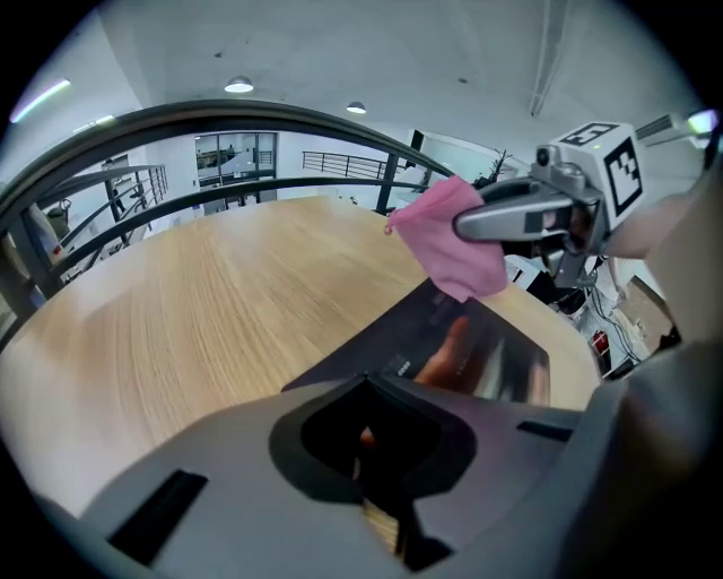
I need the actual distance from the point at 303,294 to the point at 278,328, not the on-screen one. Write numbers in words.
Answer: Four centimetres
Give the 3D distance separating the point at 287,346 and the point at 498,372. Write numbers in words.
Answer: Nineteen centimetres
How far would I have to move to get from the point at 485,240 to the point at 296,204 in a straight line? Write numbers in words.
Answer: Forty-one centimetres
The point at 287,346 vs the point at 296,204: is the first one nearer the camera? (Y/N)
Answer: Y
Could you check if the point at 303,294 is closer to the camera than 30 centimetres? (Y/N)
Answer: Y
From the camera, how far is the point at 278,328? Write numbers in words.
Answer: Thirteen centimetres
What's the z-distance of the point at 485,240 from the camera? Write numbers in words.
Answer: Thirteen centimetres
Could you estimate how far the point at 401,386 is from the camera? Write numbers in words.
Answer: Nine centimetres
